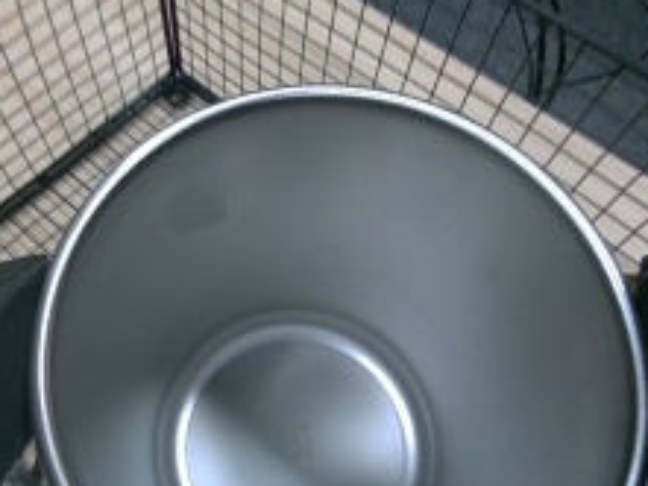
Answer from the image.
pixel (233, 434) or pixel (593, 10) in front: Pixel (233, 434)
the steel cup near (335, 341) observed depth: 11.9 centimeters
depth of pixel (236, 36): 39.2 centimeters
dist the steel cup near (335, 341) to pixel (224, 379): 2.2 centimeters
pixel (112, 71) observed depth: 36.9 centimeters
pixel (224, 379) compared to pixel (151, 33), nearer: Pixel (224, 379)
